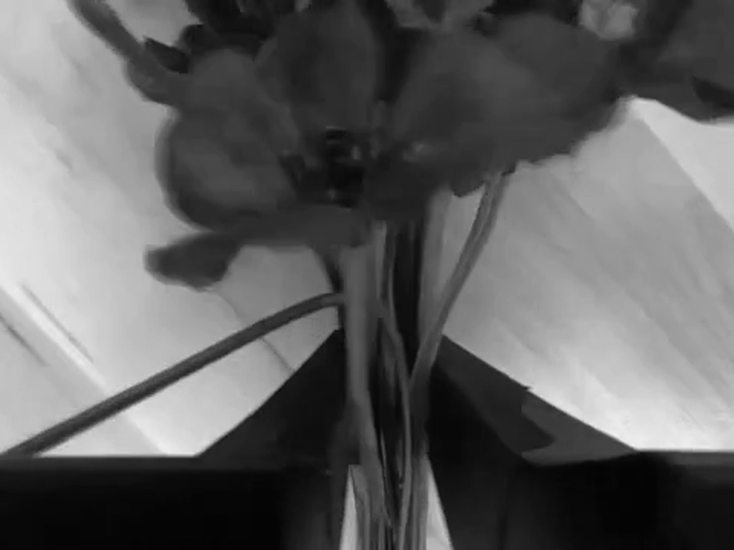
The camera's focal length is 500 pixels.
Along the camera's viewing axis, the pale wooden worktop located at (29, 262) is 120 mm out.
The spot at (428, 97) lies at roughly 75 mm from the camera.
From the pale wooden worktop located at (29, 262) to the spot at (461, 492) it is 114 mm.
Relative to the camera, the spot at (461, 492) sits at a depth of 79 mm.
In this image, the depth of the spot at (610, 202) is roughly 95 mm.
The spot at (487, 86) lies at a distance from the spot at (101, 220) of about 91 mm.
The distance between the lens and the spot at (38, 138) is 111 mm.
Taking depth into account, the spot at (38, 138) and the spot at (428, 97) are 92 mm apart.
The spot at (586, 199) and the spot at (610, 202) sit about 4 mm from each other.
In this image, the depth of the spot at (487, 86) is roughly 74 mm.
